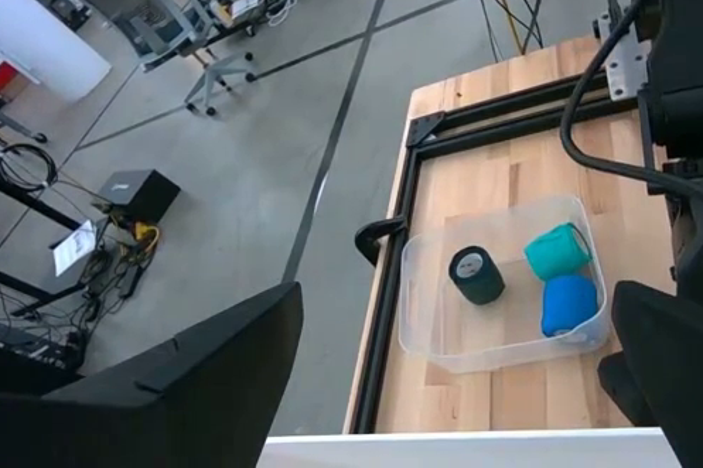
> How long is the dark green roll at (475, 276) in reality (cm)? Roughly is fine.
close to 6 cm
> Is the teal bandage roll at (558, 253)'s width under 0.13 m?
Yep.
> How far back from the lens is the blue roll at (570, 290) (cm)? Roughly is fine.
Close to 43 cm.
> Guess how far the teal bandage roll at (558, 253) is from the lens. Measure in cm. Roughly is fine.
Its depth is about 45 cm.
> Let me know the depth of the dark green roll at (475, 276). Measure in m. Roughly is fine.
Looks like 0.48 m.
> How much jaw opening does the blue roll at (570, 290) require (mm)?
I'd put it at 49 mm.
